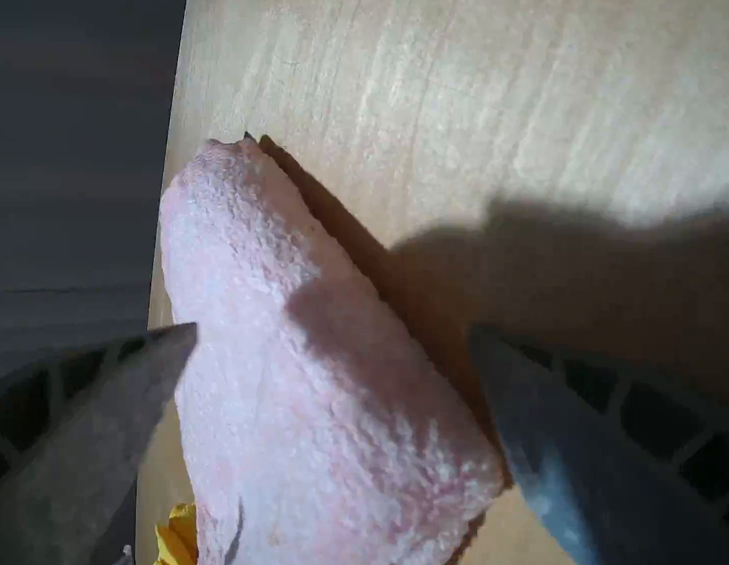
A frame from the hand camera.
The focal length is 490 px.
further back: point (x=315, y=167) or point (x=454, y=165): Point (x=315, y=167).
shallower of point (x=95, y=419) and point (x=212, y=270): Point (x=95, y=419).
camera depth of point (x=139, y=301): 1111 mm.
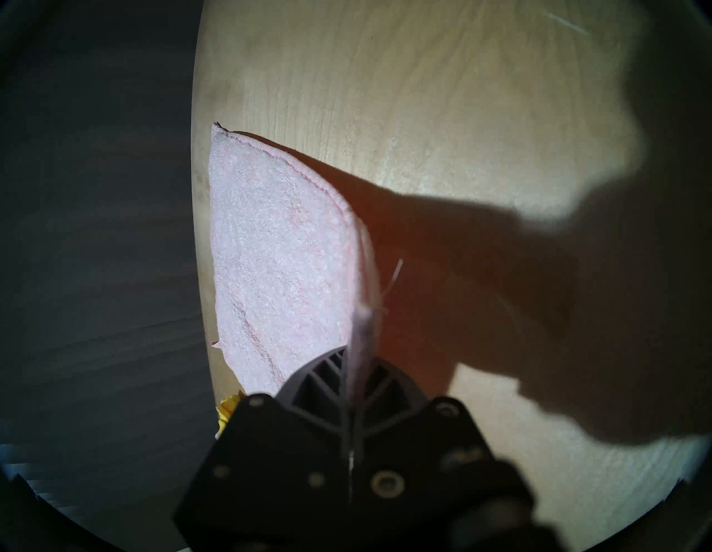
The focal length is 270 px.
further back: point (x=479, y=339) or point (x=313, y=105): Point (x=313, y=105).
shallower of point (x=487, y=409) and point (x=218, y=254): Point (x=487, y=409).
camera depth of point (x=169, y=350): 1159 mm.
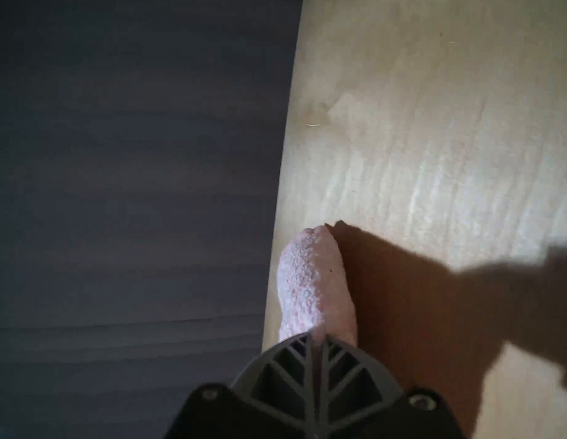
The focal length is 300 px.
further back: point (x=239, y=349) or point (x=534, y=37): Point (x=239, y=349).
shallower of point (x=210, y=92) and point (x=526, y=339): Point (x=526, y=339).
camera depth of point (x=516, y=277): 97 mm.
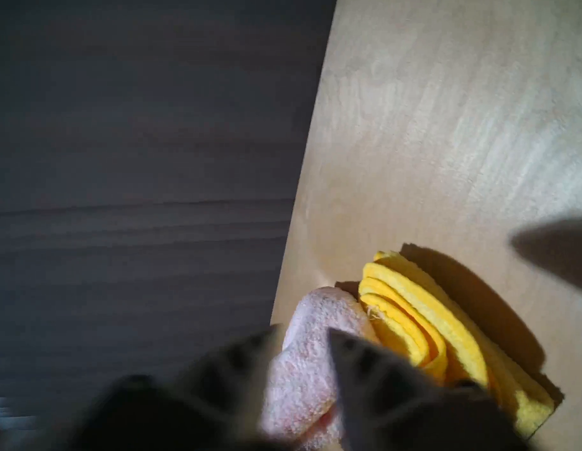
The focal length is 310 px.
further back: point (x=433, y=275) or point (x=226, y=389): Point (x=433, y=275).
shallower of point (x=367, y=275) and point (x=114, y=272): Point (x=367, y=275).
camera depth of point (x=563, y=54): 116 mm.
